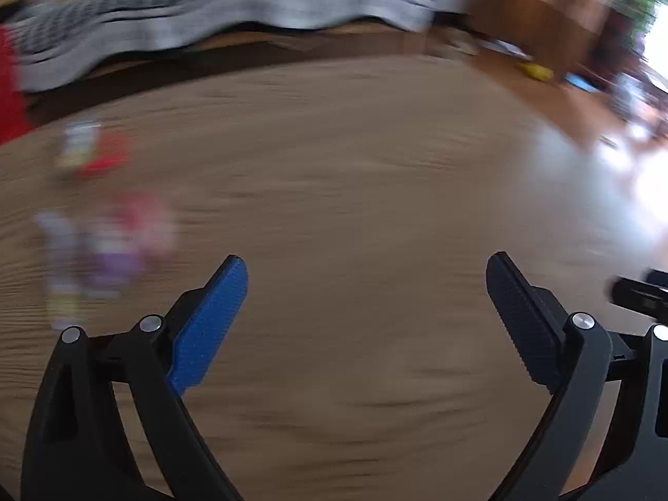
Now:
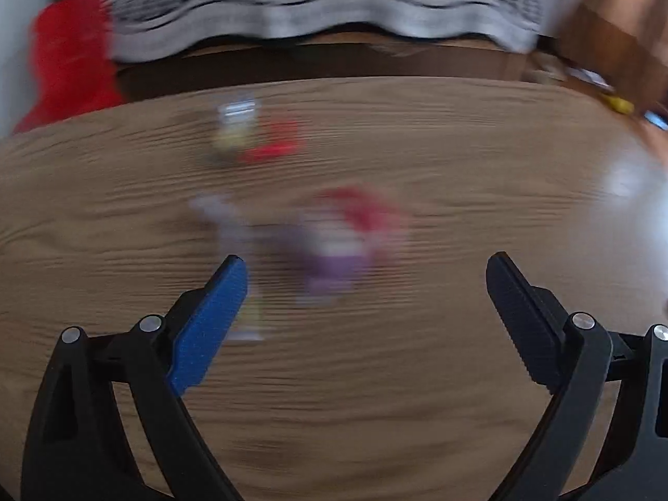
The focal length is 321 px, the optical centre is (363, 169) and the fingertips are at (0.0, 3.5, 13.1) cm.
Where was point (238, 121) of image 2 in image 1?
[77, 142]
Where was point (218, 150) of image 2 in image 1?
[60, 170]
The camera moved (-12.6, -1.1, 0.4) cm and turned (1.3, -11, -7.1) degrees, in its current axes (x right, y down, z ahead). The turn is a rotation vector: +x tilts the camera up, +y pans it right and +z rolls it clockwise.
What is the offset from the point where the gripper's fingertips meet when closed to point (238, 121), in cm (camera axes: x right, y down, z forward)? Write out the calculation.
Same point in image 1: (77, 142)
Lens distortion: too large to triangulate
Depth ≈ 29.7 cm
Right of the camera ≈ -12.3 cm
Down from the camera ≈ -4.8 cm
From the fingertips = (right, down, depth) − fingertips = (-12.3, -4.8, 29.7) − (0.0, 3.5, 13.1) = (-12.3, -8.3, 16.6) cm
Between the fingers? no
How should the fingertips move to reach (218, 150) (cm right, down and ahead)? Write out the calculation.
Same point in image 1: (60, 170)
Lens distortion: too large to triangulate
Depth ≈ 28.4 cm
Right of the camera ≈ -13.9 cm
Down from the camera ≈ -1.9 cm
From the fingertips = (right, down, depth) − fingertips = (-13.9, -1.9, 28.4) − (0.0, 3.5, 13.1) = (-13.9, -5.4, 15.3) cm
Between the fingers? no
